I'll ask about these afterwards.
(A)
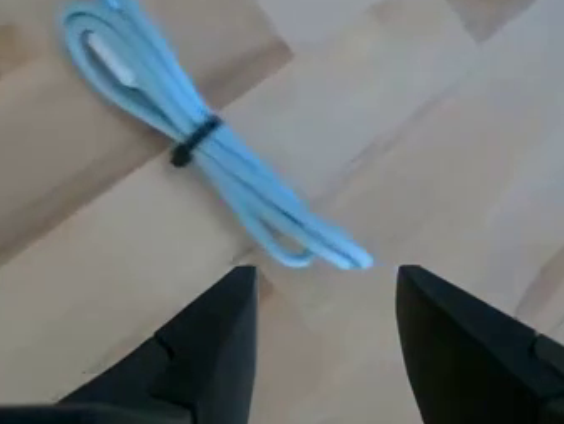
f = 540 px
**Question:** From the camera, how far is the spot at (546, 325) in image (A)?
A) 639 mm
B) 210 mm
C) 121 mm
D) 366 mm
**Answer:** B)

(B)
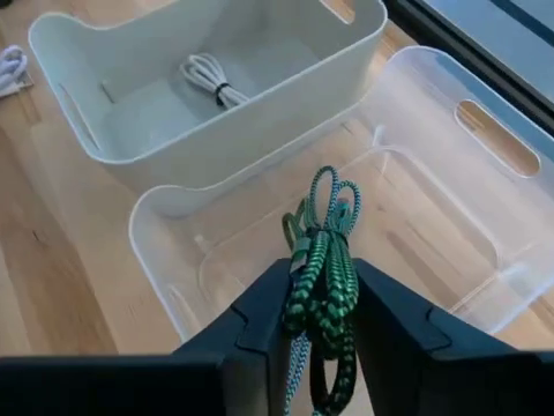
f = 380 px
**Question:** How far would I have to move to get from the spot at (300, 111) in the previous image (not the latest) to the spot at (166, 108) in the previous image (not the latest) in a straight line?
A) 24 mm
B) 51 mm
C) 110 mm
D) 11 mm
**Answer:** B)

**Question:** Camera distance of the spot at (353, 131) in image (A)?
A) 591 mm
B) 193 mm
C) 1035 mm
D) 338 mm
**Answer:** B)

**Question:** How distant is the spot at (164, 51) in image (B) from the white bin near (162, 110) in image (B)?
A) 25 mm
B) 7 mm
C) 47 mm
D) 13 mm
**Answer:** C)

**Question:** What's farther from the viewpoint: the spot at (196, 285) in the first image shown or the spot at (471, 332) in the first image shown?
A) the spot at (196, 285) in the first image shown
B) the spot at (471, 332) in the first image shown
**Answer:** A)

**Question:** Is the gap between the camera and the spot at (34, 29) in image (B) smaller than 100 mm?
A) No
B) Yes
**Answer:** A)

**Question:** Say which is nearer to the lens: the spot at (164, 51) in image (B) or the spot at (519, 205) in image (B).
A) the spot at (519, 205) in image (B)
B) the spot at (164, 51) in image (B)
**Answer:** A)

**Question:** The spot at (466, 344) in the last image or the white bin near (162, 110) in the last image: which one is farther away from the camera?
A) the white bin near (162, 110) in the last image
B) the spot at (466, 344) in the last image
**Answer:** A)

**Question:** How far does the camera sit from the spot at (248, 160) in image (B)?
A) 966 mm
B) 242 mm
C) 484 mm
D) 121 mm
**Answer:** B)

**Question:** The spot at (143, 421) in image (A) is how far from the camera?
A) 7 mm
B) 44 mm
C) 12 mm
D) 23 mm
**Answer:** B)

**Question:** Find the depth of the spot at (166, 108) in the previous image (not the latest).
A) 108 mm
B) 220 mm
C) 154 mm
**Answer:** C)

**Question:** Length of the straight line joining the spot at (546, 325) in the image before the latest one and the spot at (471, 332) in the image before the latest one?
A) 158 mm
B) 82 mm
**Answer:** A)

